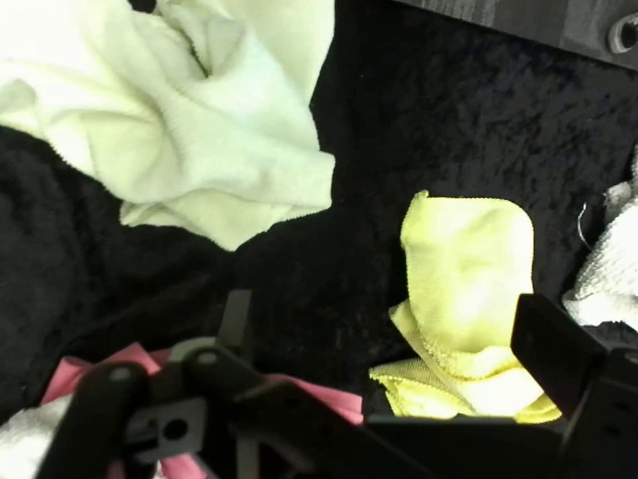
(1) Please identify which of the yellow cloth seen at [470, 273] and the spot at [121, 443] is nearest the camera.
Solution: The spot at [121, 443]
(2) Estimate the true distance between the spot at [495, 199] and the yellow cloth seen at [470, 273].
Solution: About 0.068 metres
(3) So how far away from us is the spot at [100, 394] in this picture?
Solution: About 0.097 metres
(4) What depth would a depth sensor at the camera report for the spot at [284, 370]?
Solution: About 0.340 metres
